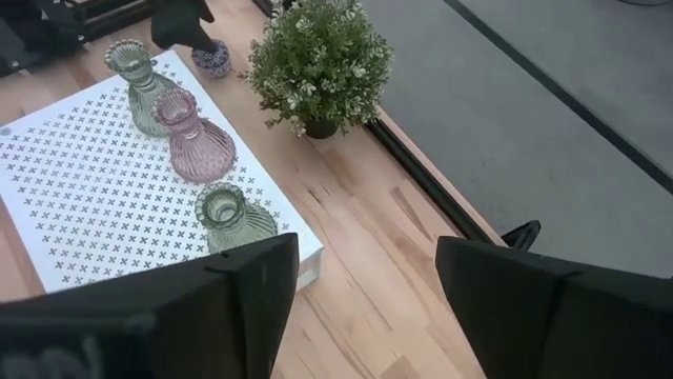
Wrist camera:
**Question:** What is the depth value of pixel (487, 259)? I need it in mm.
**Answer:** 84 millimeters

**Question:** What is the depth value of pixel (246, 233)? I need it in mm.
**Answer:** 296 millimeters

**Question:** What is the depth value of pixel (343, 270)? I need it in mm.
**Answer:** 490 millimeters

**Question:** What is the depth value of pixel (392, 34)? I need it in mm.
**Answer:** 1800 millimeters

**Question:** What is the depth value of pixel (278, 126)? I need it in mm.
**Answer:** 576 millimeters

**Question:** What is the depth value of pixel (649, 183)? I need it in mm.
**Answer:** 1533 millimeters

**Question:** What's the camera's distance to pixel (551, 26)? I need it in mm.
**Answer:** 1893 millimeters

